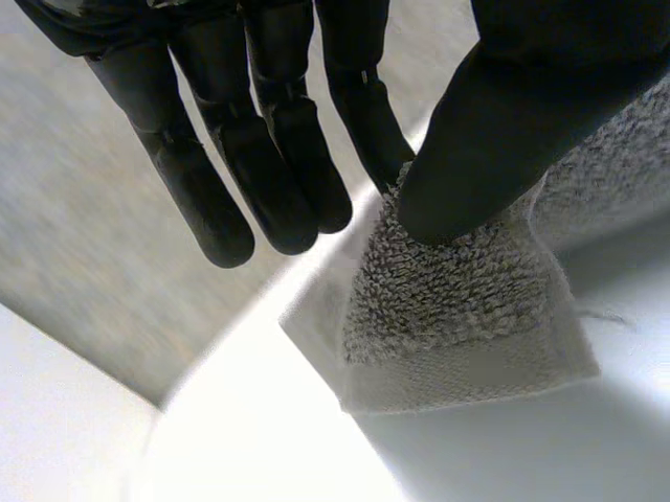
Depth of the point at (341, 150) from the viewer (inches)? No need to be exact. Approximately 25 in
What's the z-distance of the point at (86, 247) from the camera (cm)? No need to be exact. Approximately 56 cm
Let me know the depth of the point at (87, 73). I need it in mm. Approximately 527 mm
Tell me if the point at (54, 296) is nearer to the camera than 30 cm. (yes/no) No
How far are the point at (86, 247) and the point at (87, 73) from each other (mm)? Approximately 229 mm
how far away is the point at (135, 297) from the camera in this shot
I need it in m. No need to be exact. Approximately 0.59 m
